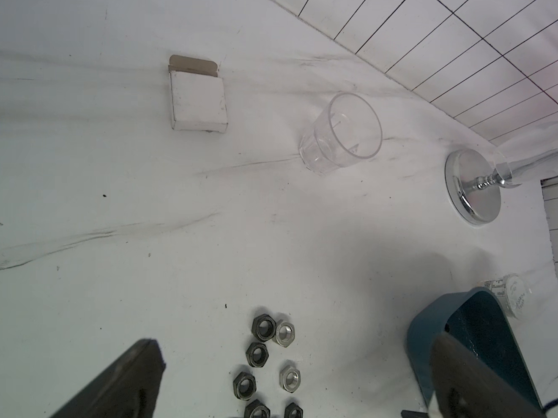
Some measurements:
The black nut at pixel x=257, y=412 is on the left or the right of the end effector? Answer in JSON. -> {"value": "left"}
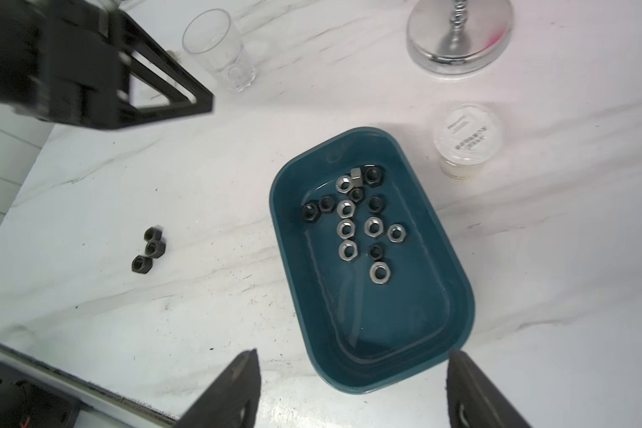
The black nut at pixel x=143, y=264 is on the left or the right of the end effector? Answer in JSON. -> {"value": "left"}
